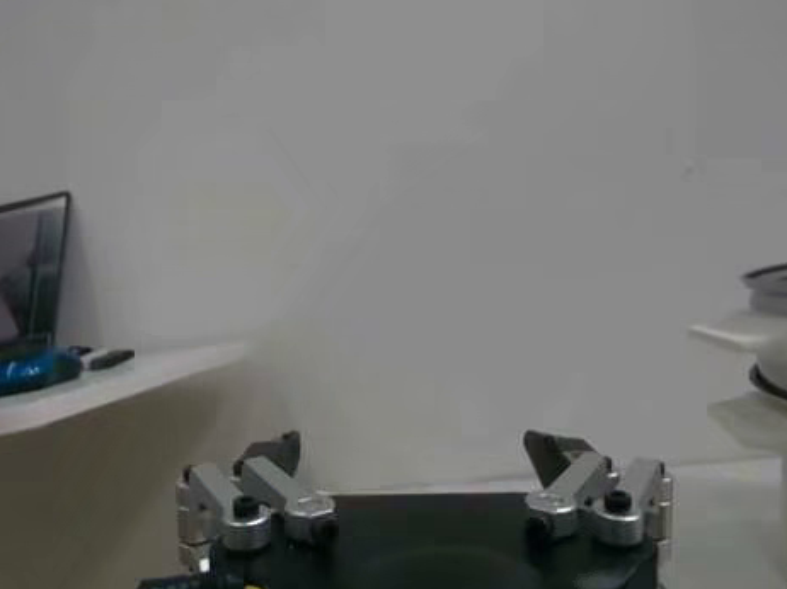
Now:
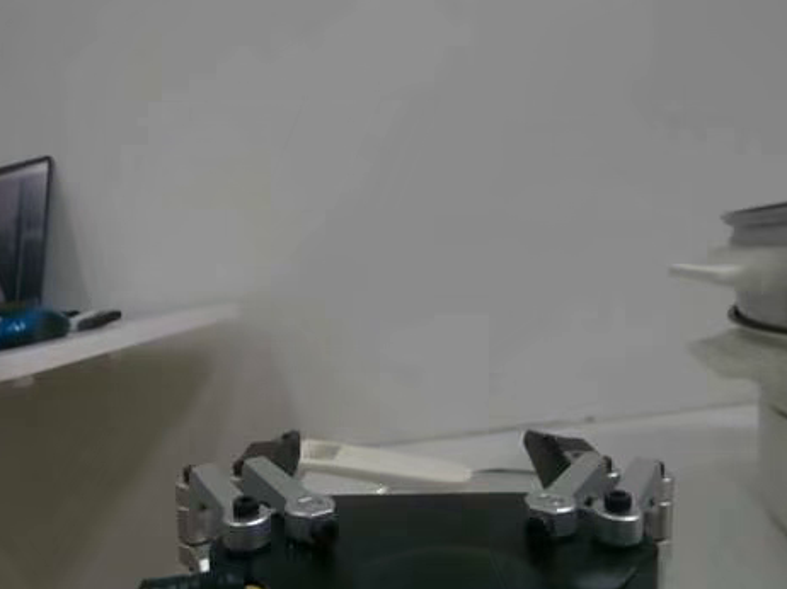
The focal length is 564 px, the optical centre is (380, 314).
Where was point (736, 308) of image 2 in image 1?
[757, 371]
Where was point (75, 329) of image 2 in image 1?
[88, 368]
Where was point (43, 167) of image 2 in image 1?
[61, 202]
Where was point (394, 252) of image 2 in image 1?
[407, 294]
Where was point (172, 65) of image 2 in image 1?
[192, 106]
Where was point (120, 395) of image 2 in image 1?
[128, 430]
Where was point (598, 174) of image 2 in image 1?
[613, 222]
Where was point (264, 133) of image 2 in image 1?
[281, 174]
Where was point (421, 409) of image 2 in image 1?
[431, 452]
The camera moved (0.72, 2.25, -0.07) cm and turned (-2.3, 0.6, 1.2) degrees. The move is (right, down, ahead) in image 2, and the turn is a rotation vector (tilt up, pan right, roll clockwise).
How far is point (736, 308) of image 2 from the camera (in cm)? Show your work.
Match in image 1: (757, 371)
Lens distortion: small
With the camera's turn undone = (757, 371) rotated by (2.3, -0.6, -1.2) degrees = (748, 340)
Disparity in y = 340 - 308 = 32 px
Pixels from centre = 340 - 314 = 26 px
Depth = (focal length * move down - pixels from centre * move ahead) / disparity = (564 * 2.25 - 26 * (-0.07)) / 32 = (1269 - (-1.82)) / 32 = 1270.82 / 32 = 39.7 cm
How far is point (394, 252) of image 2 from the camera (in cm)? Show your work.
Match in image 1: (407, 294)
Lens distortion: small
With the camera's turn undone = (407, 294) rotated by (2.3, -0.6, -1.2) degrees = (400, 271)
Disparity in y = 271 - 252 = 19 px
Pixels from centre = 271 - 314 = -43 px
Depth = (focal length * move down - pixels from centre * move ahead) / disparity = (564 * 2.25 - (-43) * (-0.07)) / 19 = (1269 - 3.01) / 19 = 1265.99 / 19 = 66.6 cm
